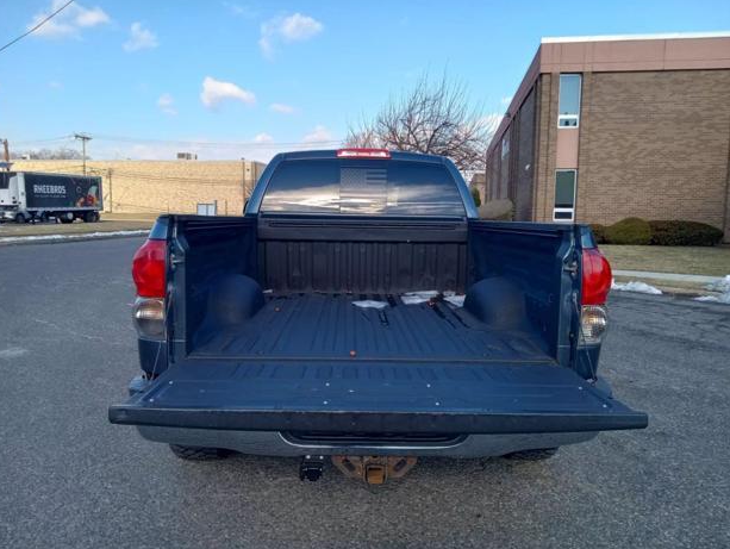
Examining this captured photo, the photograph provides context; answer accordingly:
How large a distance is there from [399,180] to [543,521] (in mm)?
2865

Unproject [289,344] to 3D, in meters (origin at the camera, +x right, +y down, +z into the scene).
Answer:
(-0.41, 0.39, 2.92)

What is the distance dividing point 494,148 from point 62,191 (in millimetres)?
31769

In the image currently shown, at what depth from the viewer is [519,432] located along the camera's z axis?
219 centimetres

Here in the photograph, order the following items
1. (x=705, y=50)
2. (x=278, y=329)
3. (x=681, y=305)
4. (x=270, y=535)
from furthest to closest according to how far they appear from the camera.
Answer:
(x=705, y=50)
(x=681, y=305)
(x=278, y=329)
(x=270, y=535)

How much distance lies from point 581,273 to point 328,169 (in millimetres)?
2551

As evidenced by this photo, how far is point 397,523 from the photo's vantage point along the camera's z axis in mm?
2714

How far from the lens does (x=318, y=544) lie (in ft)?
8.34

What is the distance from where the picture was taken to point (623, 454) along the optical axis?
3.55 m

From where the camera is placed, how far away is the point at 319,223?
416cm

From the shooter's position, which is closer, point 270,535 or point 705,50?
point 270,535

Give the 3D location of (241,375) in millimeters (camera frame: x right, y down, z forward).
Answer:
(-579, 473, 2488)

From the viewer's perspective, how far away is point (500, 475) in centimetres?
323

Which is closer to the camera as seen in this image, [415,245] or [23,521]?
[23,521]

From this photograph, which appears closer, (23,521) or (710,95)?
(23,521)

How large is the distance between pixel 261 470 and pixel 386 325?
117 centimetres

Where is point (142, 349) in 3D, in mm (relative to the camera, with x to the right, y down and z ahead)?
(-1119, 377, 2679)

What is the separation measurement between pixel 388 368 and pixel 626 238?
20.3m

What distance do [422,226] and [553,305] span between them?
163 cm

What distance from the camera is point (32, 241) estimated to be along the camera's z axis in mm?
21746

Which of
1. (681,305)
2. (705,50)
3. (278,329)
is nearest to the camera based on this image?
(278,329)

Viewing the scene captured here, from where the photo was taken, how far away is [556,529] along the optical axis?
2695 millimetres

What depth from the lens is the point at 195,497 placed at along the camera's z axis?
9.70ft
